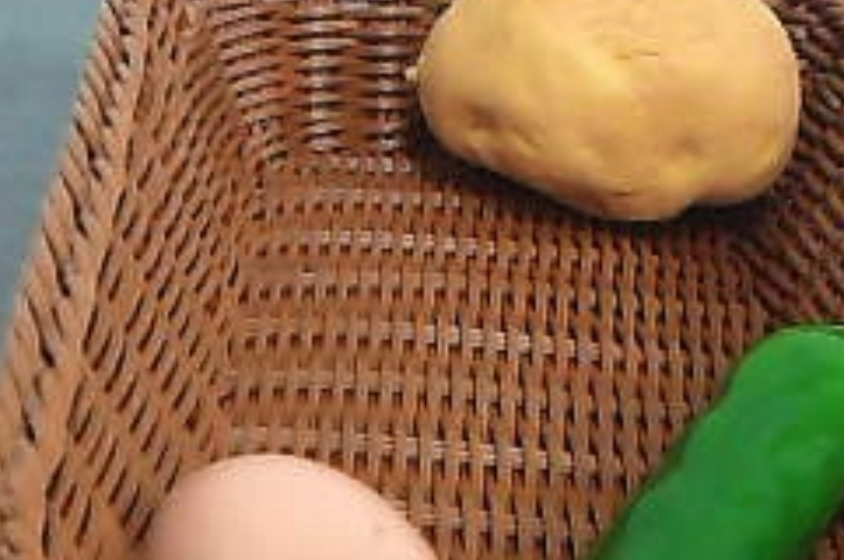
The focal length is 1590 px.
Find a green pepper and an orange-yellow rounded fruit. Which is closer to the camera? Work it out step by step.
Green pepper: pixel (765, 470), depth: about 28.2 cm
Orange-yellow rounded fruit: pixel (614, 78), depth: about 37.1 cm
Depths: 28.2 < 37.1
Closer: green pepper
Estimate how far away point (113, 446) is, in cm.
26.9
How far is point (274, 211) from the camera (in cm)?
41.0
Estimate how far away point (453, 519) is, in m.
0.317
